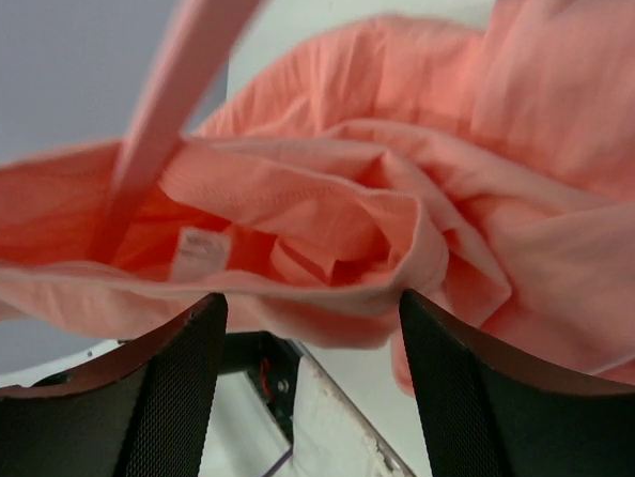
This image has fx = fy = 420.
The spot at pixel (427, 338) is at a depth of 12 cm.
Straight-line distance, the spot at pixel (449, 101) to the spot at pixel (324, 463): 35 cm.
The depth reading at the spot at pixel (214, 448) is 71 cm.
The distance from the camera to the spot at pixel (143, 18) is 59 cm.
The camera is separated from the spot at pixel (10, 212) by 16 cm.
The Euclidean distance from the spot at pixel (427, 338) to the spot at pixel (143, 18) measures 64 cm.
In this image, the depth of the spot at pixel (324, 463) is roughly 39 cm.
